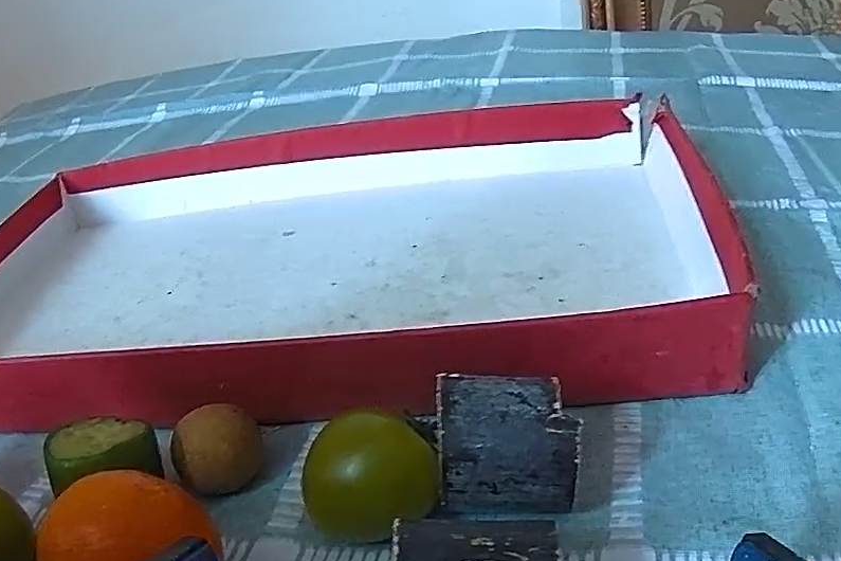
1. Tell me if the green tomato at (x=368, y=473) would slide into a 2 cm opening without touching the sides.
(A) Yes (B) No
(B)
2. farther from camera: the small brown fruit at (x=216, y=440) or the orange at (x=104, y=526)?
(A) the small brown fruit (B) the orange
(A)
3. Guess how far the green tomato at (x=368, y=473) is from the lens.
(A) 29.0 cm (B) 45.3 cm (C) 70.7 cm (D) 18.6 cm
(D)
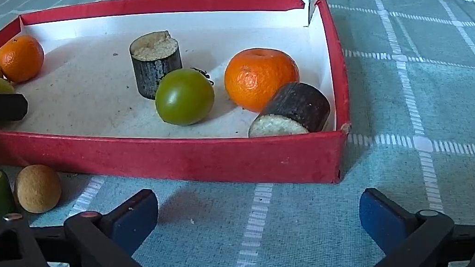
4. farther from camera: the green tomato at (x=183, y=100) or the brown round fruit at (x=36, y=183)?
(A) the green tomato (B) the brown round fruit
(A)
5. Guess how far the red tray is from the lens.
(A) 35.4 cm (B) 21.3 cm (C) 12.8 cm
(B)
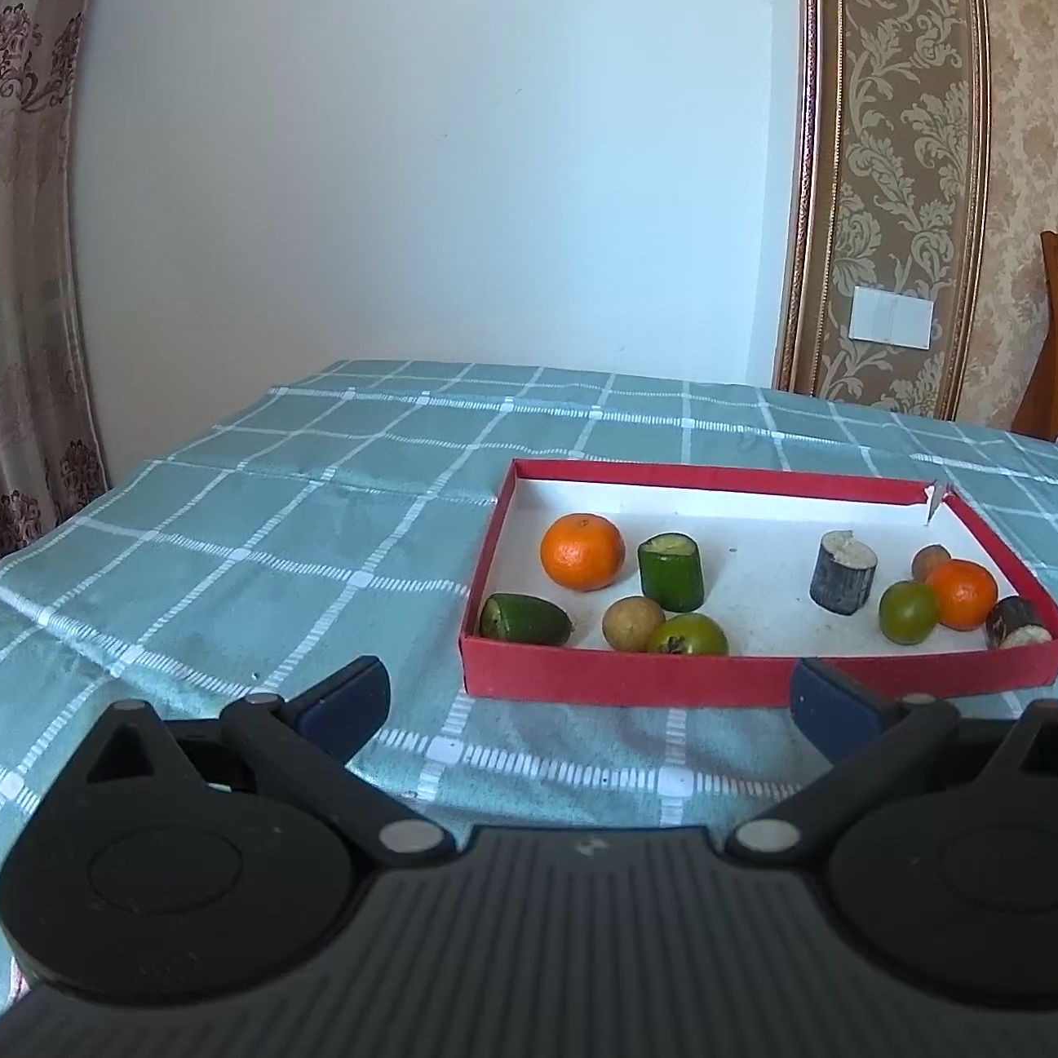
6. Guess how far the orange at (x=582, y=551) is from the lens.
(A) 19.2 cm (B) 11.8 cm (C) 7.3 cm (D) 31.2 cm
(D)
